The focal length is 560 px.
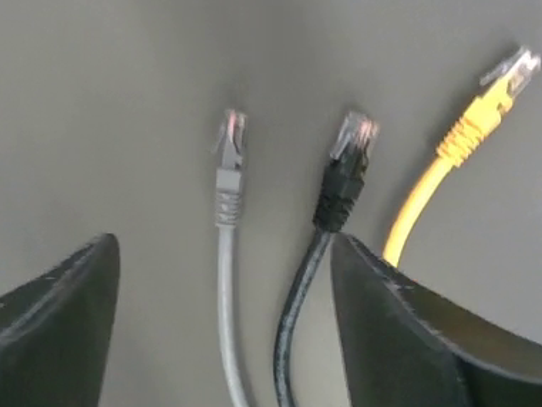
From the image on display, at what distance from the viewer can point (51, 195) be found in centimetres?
23.5

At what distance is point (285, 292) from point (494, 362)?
6.10 inches

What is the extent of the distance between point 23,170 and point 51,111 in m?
0.030

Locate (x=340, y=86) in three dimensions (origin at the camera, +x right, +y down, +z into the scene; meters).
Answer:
(0.026, -0.043, 0.205)

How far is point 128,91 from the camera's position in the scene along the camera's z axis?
0.719 ft

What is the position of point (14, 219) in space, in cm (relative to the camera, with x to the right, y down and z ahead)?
(-11.3, 0.7, 24.1)

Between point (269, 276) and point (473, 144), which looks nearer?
point (473, 144)

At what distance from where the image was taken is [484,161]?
202 millimetres

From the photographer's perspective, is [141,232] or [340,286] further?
[141,232]

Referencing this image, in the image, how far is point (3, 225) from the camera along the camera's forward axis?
9.55 inches

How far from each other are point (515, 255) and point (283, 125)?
0.097 meters

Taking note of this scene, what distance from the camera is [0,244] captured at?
245 millimetres

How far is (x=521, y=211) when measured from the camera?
0.204 meters

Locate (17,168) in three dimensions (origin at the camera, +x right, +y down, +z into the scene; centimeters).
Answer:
(-11.0, -1.5, 23.5)

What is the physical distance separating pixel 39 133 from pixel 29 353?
16.7 cm

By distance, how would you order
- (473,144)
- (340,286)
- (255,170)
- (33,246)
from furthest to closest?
(33,246) → (255,170) → (473,144) → (340,286)

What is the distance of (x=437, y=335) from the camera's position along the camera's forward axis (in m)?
0.086

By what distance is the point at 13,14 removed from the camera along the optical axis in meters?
0.220

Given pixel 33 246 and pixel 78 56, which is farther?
pixel 33 246

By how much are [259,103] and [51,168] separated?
0.310 ft

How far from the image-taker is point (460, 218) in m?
0.208

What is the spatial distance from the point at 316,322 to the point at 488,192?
3.23 inches

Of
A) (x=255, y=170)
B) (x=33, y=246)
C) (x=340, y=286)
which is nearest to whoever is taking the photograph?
(x=340, y=286)
